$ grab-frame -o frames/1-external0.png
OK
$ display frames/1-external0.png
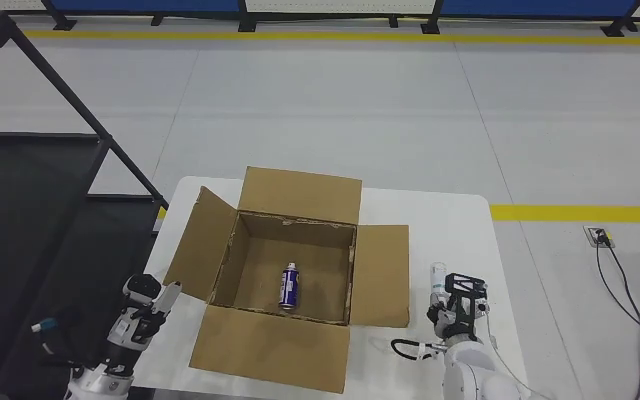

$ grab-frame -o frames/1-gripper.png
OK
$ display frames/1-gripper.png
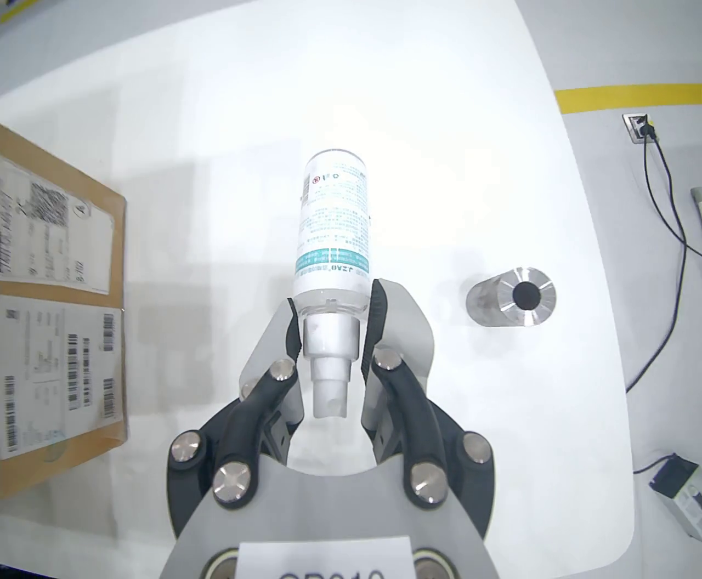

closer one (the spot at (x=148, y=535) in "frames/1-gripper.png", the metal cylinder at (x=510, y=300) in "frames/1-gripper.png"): The metal cylinder at (x=510, y=300) in "frames/1-gripper.png"
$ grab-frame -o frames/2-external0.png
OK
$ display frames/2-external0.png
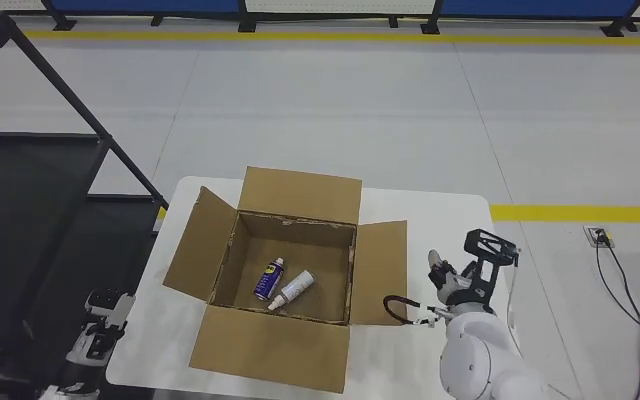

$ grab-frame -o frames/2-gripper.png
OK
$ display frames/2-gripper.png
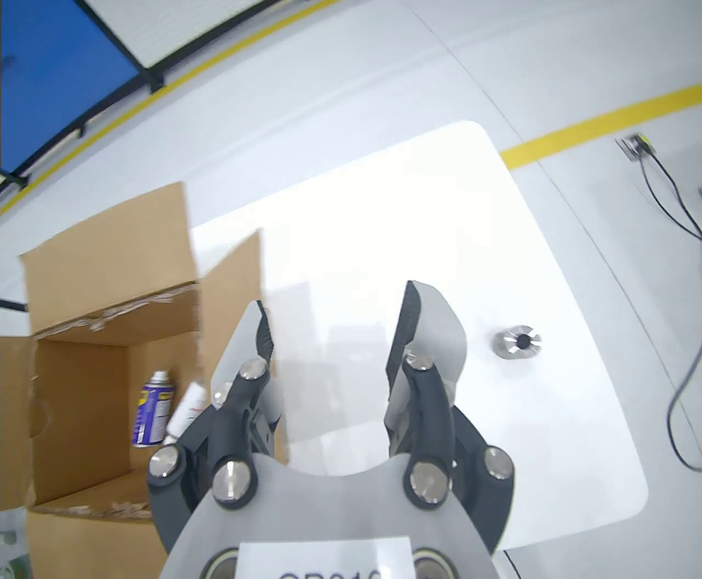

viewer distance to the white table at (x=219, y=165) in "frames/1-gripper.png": 9.8 in
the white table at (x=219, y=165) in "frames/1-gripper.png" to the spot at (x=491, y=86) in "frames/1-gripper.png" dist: 10.6 in
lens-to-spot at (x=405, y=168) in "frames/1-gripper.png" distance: 9.2 in
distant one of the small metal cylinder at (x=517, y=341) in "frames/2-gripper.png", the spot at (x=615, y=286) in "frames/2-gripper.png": The spot at (x=615, y=286) in "frames/2-gripper.png"
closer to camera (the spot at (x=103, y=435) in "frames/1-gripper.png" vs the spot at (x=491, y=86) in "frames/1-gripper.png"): The spot at (x=103, y=435) in "frames/1-gripper.png"
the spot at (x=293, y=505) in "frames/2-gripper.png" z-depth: 2.1 in
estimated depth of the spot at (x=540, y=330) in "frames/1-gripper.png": 8.3 in
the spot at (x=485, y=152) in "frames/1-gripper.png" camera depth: 9.0 in
